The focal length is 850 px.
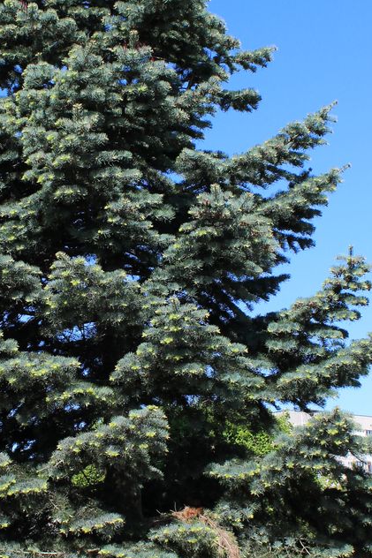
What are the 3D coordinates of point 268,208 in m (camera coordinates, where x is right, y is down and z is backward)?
(0.83, -0.72, -8.86)

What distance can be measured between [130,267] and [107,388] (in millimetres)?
2038

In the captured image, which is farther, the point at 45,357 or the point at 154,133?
the point at 154,133

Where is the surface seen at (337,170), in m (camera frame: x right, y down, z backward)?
(1.57, -1.13, -9.14)

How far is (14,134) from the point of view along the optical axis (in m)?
8.73

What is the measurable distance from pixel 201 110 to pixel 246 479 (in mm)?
4128

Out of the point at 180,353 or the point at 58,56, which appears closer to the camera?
the point at 180,353

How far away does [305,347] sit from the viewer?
8.61m

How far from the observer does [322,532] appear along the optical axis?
332 inches

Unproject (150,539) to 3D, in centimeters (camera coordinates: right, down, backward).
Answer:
(-31, 224, -732)

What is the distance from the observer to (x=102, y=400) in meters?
7.58

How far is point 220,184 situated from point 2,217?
2323mm

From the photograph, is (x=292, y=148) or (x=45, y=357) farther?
(x=292, y=148)

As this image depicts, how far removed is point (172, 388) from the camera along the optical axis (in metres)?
8.26

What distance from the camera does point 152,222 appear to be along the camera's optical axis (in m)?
9.00

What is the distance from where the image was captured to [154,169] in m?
9.15

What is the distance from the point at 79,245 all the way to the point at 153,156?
1.46 meters

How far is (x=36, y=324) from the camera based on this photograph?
893 cm

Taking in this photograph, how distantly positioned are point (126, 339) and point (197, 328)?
1.23m

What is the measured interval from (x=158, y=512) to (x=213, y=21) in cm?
536

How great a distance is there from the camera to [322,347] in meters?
8.58
